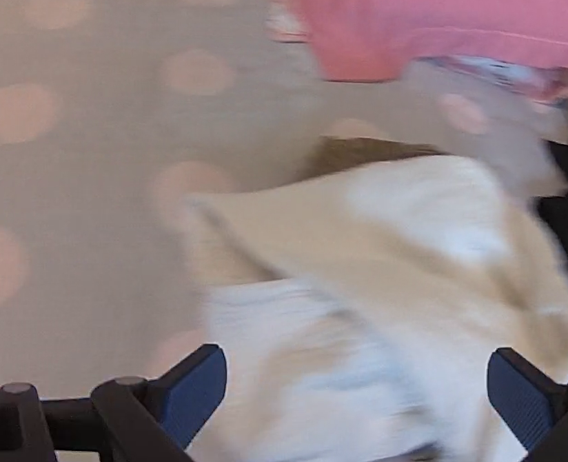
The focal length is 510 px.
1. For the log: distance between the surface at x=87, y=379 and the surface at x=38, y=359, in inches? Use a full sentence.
distance from the surface at x=87, y=379 to the surface at x=38, y=359 is roughly 1.4 in
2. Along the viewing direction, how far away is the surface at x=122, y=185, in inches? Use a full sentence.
The scene depth at the surface at x=122, y=185 is 15.6 in.
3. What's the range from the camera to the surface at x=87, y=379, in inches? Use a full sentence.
In camera coordinates, the surface at x=87, y=379 has a depth of 12.3 in.
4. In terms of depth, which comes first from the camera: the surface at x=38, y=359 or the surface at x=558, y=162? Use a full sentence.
Depth-wise, of the surface at x=38, y=359 and the surface at x=558, y=162, the nearer is the surface at x=38, y=359.
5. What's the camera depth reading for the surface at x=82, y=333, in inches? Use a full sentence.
Seen from the camera, the surface at x=82, y=333 lies at a depth of 12.9 in.
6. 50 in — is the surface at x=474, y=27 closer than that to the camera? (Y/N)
Y
